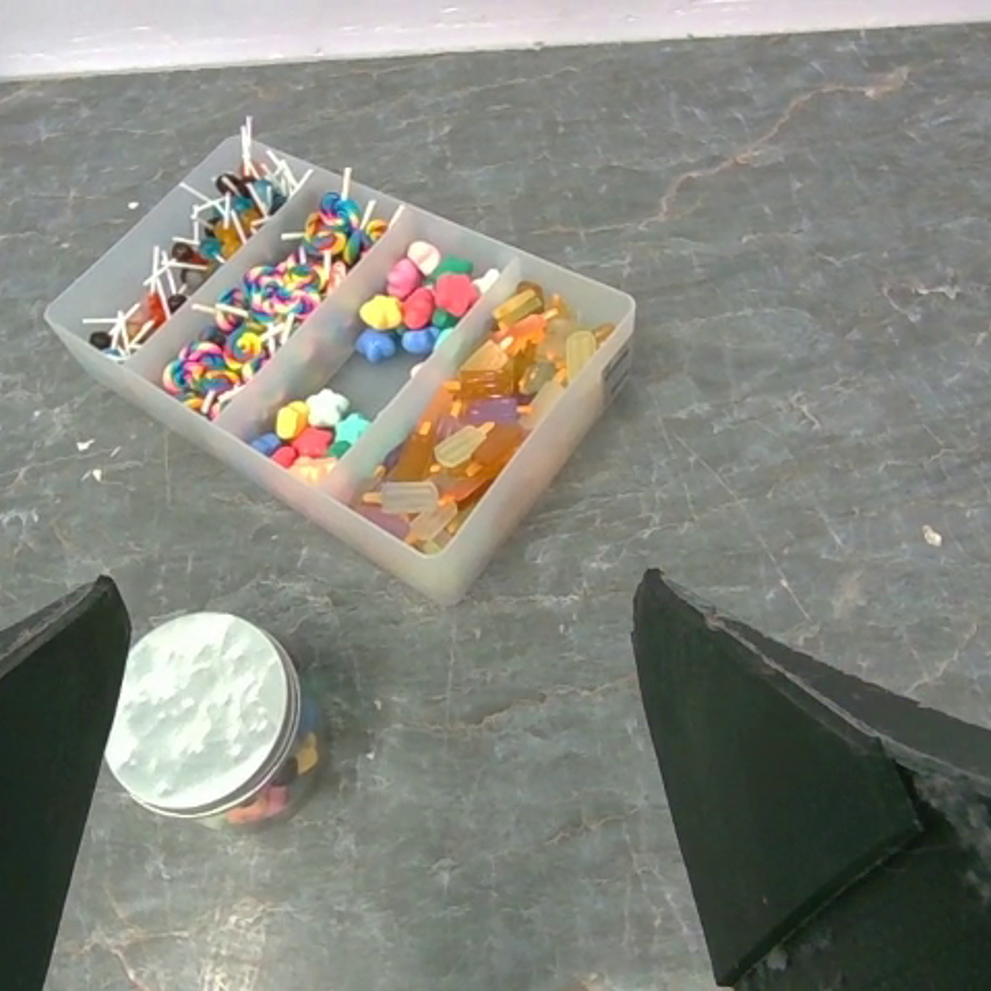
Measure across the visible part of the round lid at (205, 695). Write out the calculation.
True size ≈ 7.8 cm
Opposite edges: (179, 807), (224, 616)
Size in the image = √((224 - 179)² + (807 - 616)²) = 196 px
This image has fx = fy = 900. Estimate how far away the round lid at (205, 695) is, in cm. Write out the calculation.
Depth = focal length × true size / size in the image = 900 × 7.8 / 196 = 35.8 cm
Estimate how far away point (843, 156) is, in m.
0.531
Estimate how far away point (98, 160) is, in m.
0.667
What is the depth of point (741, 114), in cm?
56.4
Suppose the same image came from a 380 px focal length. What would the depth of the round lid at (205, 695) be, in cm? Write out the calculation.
Depth = focal length × true size / size in the image = 380 × 7.8 / 196 = 15.1 cm
